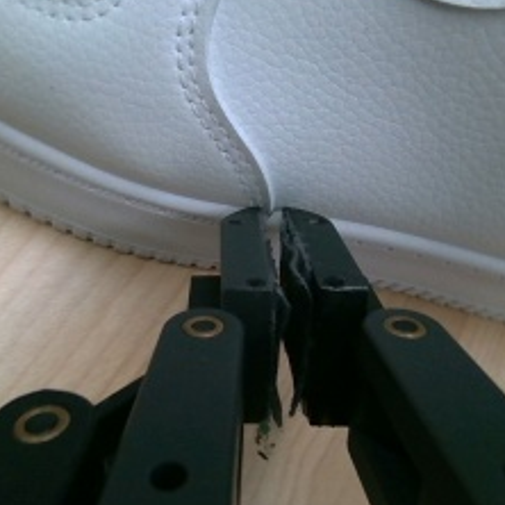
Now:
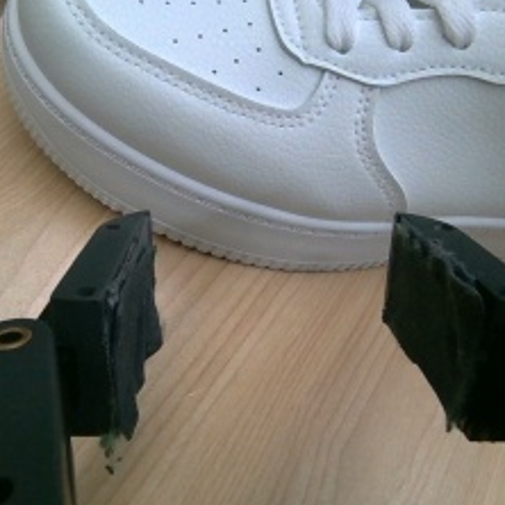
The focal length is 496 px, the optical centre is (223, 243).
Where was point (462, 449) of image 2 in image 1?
hidden
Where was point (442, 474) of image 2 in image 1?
hidden
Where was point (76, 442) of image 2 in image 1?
out of view
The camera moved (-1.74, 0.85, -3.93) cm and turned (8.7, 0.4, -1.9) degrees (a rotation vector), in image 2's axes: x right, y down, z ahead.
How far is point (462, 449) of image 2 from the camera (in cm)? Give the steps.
Same point in image 1: hidden, so can't triangulate
Estimated depth ≈ 16.6 cm
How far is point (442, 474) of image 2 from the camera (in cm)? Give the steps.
Same point in image 1: hidden, so can't triangulate
Estimated depth ≈ 15.9 cm
